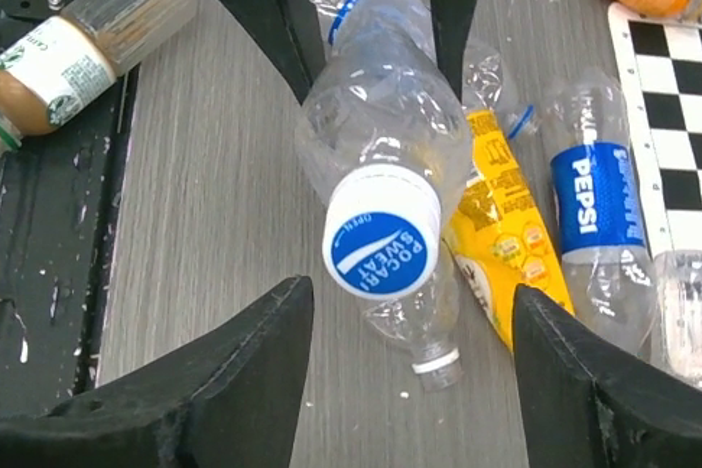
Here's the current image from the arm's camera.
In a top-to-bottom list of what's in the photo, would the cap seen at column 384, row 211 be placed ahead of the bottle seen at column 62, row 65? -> no
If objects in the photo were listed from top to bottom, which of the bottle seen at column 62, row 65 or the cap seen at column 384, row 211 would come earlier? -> the bottle
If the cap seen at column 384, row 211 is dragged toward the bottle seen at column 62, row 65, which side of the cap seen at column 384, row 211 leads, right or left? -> left
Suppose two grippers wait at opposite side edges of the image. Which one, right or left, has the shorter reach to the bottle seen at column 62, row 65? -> left
